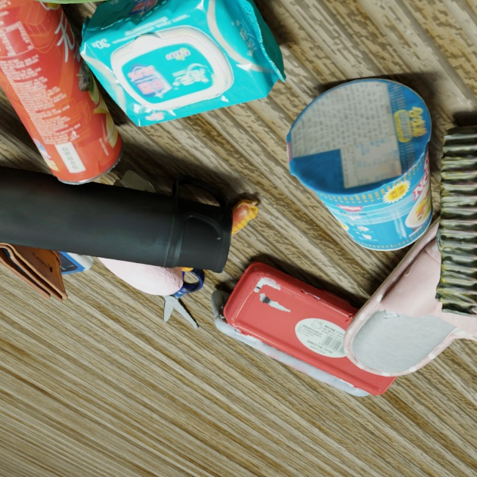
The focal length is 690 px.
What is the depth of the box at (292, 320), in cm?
76.2
